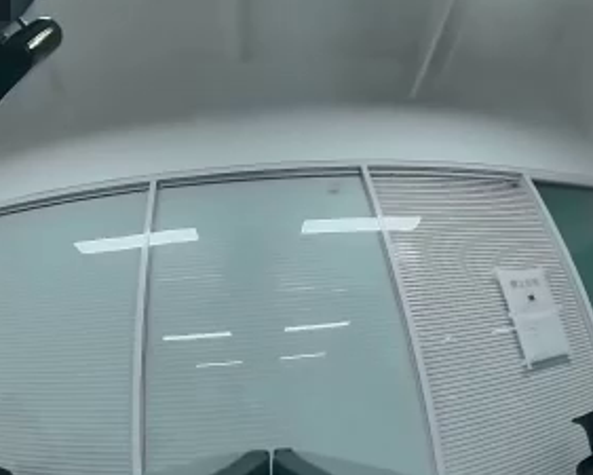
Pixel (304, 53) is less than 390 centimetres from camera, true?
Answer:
yes
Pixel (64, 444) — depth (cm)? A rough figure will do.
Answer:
It's 85 centimetres away.
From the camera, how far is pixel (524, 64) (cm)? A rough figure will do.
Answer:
The camera is 240 centimetres from pixel (524, 64).
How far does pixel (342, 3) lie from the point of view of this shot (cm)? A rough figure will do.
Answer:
The camera is 207 centimetres from pixel (342, 3).
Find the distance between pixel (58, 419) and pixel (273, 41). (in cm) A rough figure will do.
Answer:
I get 263 centimetres.
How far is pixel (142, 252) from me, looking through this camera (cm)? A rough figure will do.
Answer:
Depth: 133 centimetres.
